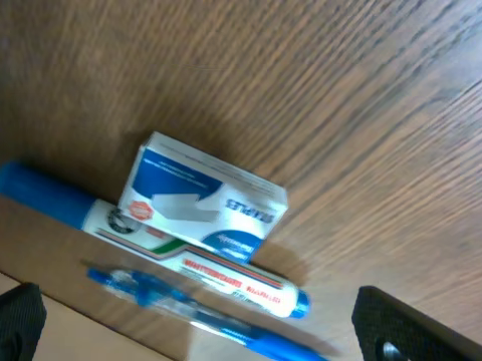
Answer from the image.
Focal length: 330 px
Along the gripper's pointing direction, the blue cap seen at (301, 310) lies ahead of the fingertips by 1.3 inches.
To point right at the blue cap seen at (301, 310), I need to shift 1.7 inches to the right and 1.5 inches down.
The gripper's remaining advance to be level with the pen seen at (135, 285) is 2.1 inches.
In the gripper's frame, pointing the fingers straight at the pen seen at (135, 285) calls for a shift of 1.3 inches to the left and 1.7 inches down.
